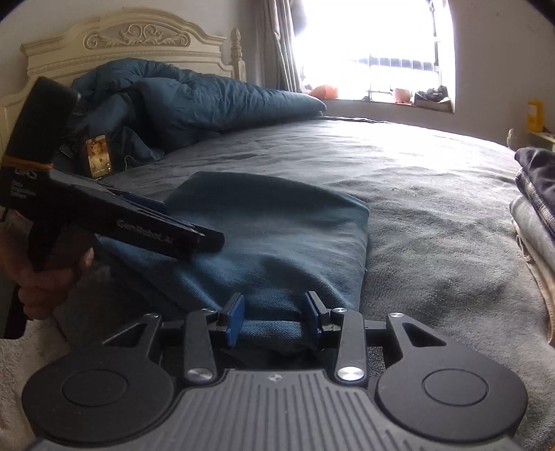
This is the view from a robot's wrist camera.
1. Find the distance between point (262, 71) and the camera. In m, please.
Estimated at 1.996 m.
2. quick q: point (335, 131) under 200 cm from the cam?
Yes
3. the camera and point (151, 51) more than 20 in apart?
Yes
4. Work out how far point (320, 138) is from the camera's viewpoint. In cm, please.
Roughly 82.0 cm from the viewpoint.
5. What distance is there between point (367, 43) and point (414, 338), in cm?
About 308.4 cm apart.
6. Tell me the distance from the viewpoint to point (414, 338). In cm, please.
Maybe 7.3 cm.
